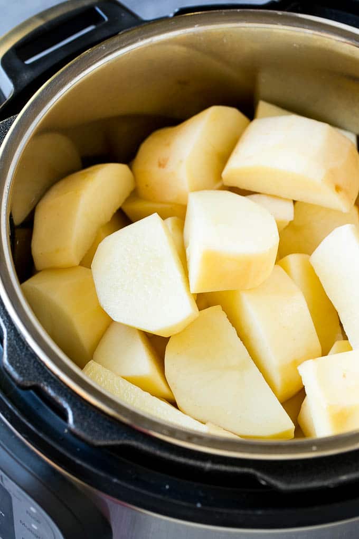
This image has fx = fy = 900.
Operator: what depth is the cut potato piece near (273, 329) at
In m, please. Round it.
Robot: 0.43 m
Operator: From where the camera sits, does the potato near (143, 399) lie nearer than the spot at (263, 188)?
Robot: yes
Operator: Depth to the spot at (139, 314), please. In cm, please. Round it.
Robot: 42 cm
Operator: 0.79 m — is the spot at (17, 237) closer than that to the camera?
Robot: yes
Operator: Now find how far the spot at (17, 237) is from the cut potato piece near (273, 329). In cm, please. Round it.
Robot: 14 cm
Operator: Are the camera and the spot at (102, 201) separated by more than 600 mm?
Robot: no
